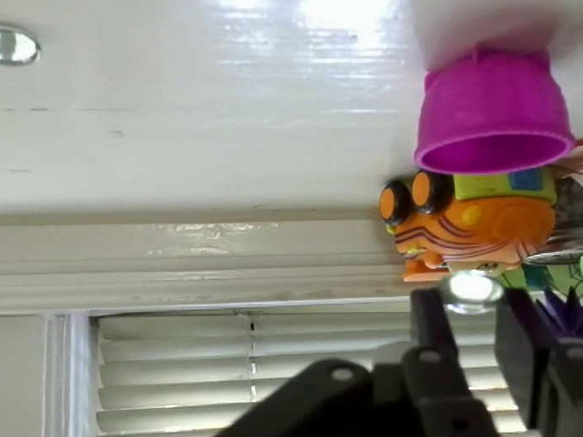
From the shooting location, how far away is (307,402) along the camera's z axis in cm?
10.9

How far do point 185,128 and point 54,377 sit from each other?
309 mm

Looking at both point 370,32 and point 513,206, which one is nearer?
point 370,32

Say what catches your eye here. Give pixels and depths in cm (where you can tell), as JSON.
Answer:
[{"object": "similar shiny pebble", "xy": [6, 46], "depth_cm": 21.0}, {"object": "orange toy", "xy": [475, 231], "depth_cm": 34.8}, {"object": "small shiny clear pebble", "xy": [473, 287]}, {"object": "magenta cup", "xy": [495, 108], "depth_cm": 20.5}]

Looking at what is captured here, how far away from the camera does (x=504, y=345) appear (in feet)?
0.493

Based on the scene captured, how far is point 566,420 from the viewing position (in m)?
0.106

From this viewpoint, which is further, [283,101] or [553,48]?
[283,101]

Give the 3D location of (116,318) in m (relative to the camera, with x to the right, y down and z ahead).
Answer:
(-0.148, 0.086, 0.547)

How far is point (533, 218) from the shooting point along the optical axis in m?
0.352

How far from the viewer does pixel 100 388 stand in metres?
0.537

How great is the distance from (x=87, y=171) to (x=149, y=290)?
15.7cm

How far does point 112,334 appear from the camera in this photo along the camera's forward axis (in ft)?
1.789

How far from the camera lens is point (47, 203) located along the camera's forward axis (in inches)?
17.69

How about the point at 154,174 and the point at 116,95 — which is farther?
the point at 154,174

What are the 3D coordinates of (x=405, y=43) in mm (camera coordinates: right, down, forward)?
(39, -60, 212)

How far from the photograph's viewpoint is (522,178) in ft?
1.132

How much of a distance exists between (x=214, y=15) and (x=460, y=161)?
0.116 m

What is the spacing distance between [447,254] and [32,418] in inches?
13.96
